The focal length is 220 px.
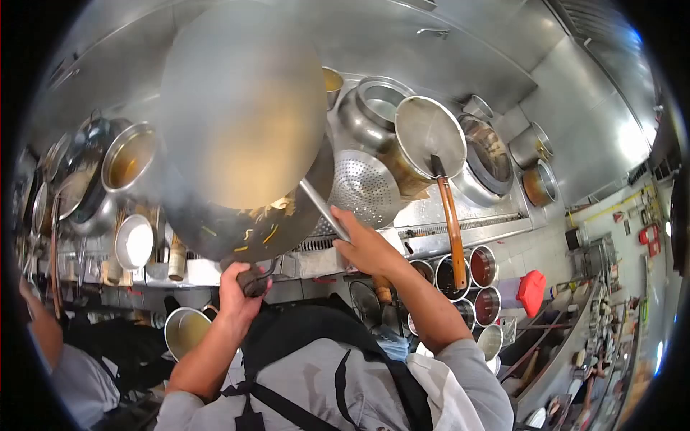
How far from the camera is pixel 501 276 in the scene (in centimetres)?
179.6

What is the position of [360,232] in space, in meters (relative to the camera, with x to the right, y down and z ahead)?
(0.016, 0.021, 0.370)

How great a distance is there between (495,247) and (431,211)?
4.962 ft

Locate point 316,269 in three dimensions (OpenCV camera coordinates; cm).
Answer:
(-9.8, 14.0, 62.2)

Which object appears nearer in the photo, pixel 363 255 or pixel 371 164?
pixel 363 255

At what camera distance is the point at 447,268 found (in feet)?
2.27

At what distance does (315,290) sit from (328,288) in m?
0.09

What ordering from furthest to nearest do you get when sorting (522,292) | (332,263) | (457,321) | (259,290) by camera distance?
(522,292)
(332,263)
(259,290)
(457,321)

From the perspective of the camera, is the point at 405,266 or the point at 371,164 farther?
the point at 371,164

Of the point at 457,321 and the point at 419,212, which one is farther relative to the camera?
the point at 419,212

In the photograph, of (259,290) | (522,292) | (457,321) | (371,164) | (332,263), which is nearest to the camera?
(457,321)

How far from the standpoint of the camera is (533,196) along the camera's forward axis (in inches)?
38.20

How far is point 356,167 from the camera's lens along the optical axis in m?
0.75

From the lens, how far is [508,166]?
99.3cm

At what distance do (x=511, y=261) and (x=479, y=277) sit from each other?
1.62 meters

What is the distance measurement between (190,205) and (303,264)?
1.165ft

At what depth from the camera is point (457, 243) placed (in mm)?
566

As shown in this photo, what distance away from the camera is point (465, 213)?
3.030ft

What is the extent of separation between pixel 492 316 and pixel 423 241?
1.346 feet

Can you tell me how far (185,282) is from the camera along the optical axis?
0.50 metres

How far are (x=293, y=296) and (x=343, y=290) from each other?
33.9 cm

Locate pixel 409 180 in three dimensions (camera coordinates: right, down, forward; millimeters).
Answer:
(198, -134, 718)

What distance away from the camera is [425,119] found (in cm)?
70.6
